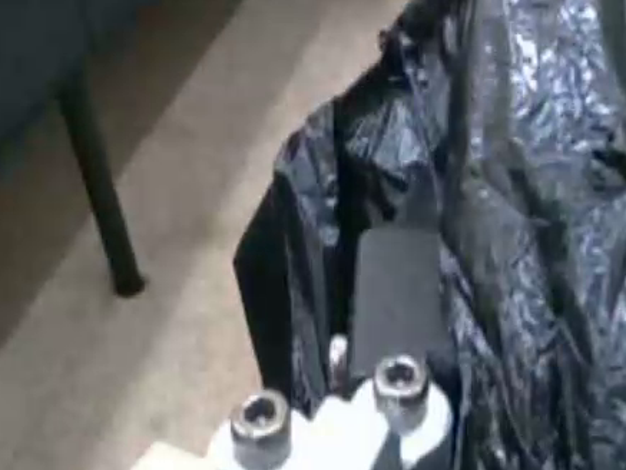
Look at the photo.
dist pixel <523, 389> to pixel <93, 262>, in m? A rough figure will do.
0.70
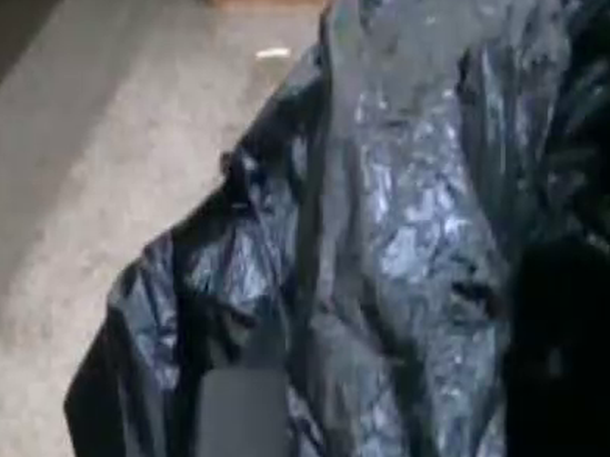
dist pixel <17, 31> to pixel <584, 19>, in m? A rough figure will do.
0.99
